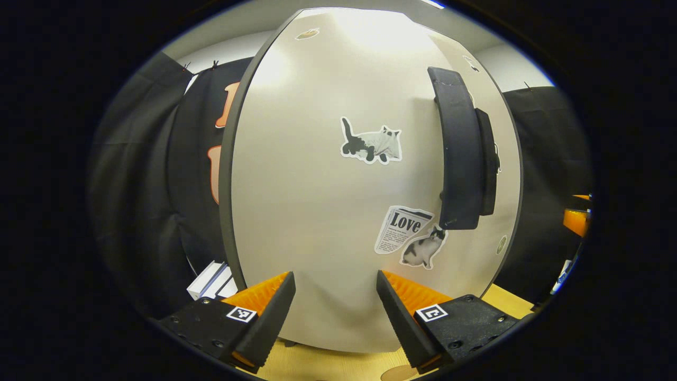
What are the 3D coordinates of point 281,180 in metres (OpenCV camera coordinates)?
(-0.057, -0.015, 0.163)

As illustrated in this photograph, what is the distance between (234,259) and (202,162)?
670 mm

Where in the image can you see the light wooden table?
(327, 366)

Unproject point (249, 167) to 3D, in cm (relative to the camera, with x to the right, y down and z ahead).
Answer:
(-9.6, -3.2, 16.4)

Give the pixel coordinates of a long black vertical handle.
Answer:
(458, 156)

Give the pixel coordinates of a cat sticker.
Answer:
[372,146]

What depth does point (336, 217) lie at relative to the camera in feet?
0.529

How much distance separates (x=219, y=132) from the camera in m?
0.561

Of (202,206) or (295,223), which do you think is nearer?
(295,223)

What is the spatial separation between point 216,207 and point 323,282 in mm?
679

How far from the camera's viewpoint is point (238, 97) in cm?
15.9

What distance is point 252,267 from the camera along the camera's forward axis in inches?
6.82

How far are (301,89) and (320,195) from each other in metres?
0.138

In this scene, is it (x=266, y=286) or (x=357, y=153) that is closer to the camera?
(x=266, y=286)

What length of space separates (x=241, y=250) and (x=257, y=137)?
0.495 feet

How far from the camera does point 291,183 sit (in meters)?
0.162

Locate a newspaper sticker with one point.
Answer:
(403, 230)

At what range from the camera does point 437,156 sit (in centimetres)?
14.9

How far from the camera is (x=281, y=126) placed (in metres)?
0.159

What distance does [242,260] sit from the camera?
173 millimetres

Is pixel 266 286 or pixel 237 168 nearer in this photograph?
pixel 266 286
